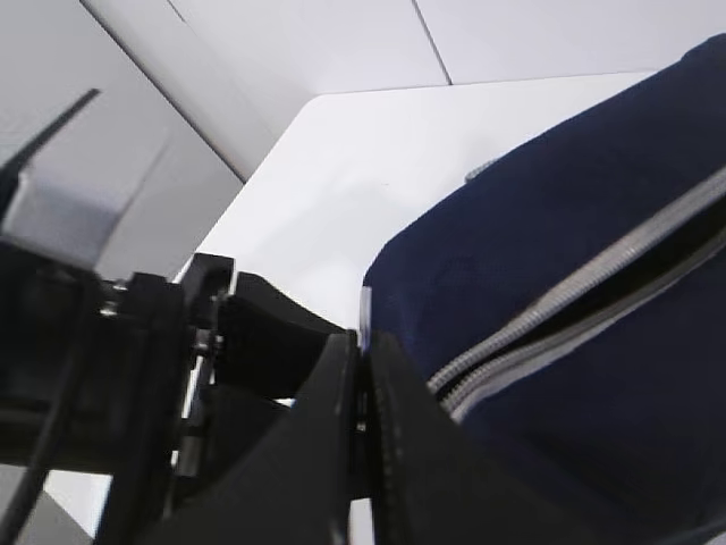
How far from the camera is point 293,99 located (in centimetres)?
92.7

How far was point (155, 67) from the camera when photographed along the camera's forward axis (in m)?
0.965

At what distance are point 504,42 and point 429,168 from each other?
16.2 centimetres

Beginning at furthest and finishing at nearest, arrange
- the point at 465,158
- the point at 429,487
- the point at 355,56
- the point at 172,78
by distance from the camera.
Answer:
the point at 172,78
the point at 355,56
the point at 465,158
the point at 429,487

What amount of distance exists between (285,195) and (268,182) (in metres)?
0.057

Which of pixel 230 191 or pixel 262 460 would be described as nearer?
pixel 262 460

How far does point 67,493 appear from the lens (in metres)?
0.611

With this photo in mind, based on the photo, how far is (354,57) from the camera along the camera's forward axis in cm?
77.3

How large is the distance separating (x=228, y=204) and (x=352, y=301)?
657mm

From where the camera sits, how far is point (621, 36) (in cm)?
55.5

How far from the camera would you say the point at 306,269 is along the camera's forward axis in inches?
24.78

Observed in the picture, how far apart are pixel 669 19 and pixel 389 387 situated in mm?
559

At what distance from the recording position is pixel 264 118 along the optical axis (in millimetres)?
1018

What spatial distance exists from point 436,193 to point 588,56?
0.698 feet

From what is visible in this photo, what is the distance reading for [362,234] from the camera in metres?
0.622

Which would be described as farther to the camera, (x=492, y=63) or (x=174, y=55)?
(x=174, y=55)

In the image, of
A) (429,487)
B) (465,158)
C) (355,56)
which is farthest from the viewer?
(355,56)

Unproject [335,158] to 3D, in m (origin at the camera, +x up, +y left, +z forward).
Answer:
(0.125, 0.041, 0.747)

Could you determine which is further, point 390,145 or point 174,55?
point 174,55

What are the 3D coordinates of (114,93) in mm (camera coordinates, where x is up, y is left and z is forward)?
(258, 411, 916)

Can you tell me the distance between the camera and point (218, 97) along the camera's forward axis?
97.8cm

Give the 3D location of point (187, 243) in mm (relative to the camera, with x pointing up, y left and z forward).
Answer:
(16, 344, 1078)
